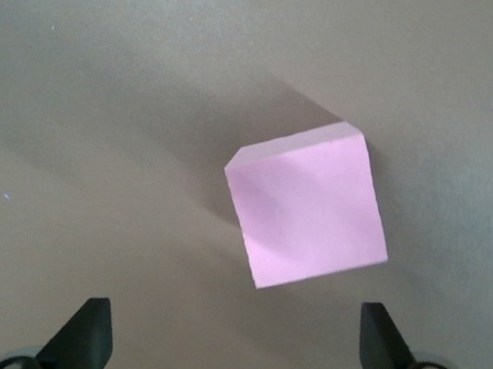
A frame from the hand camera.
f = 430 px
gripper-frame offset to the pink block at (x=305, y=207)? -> Right by 29mm, up by 41mm and forward by 27mm.
